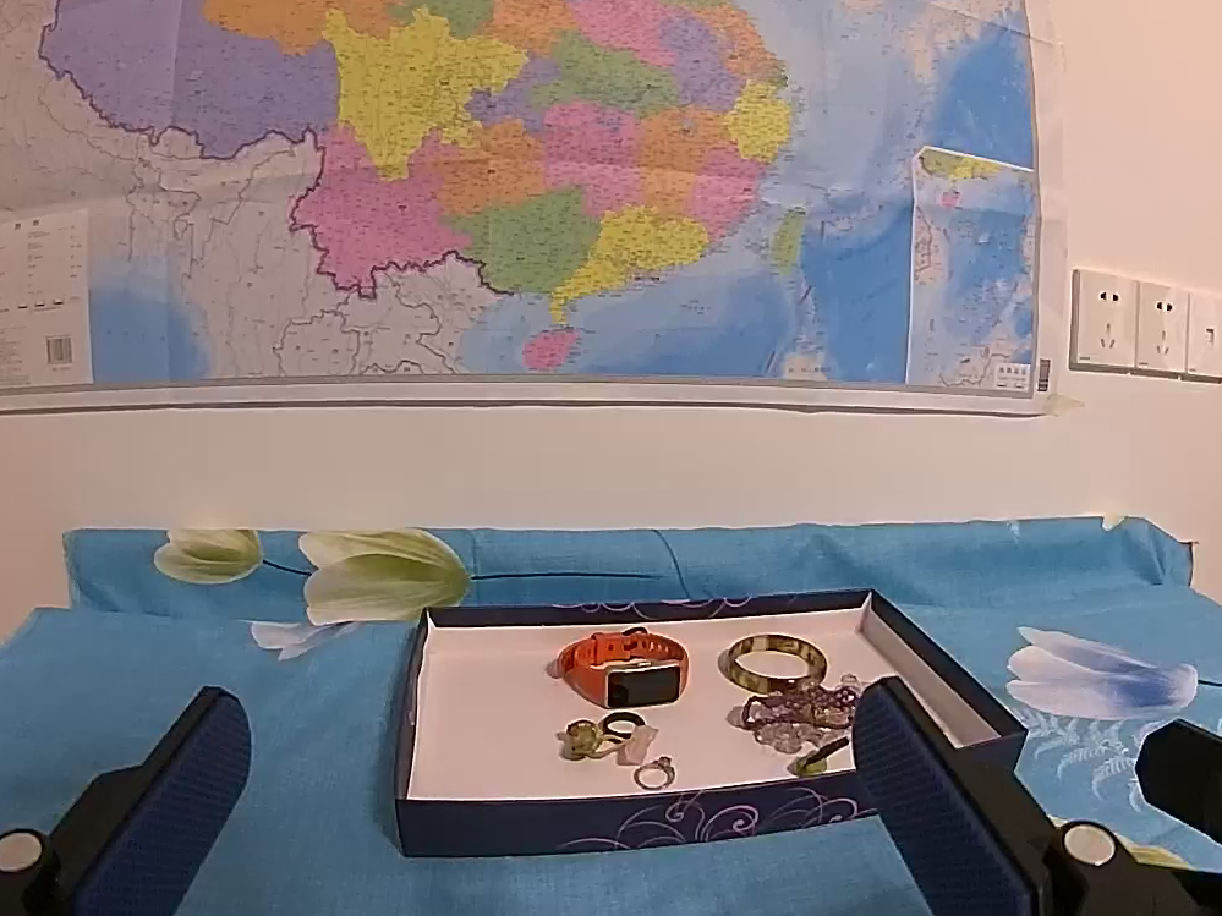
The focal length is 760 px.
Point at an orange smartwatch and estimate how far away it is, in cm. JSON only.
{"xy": [634, 668], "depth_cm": 39.3}
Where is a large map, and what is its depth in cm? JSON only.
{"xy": [409, 49], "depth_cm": 46.3}
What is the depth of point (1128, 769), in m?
0.294
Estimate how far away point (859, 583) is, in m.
0.543
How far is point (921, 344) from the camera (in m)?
0.534
